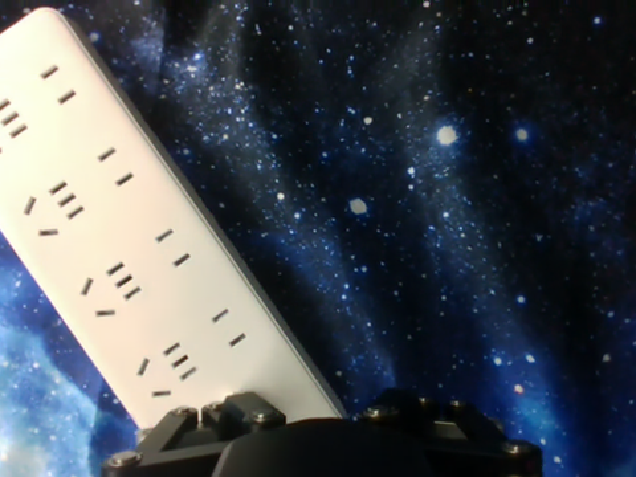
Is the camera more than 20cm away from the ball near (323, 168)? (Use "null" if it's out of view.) null
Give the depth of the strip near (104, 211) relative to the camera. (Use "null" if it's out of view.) about 25.8cm
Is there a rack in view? no
